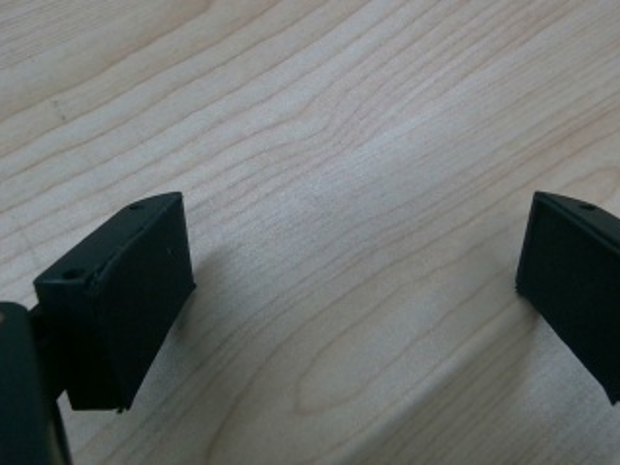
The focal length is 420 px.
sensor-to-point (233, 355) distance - 95 mm
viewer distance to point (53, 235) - 109 mm
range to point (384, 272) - 101 mm
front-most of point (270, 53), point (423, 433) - point (423, 433)
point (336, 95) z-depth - 123 mm
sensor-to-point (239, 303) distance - 100 mm
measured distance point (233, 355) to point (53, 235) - 56 mm
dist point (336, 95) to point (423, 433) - 91 mm
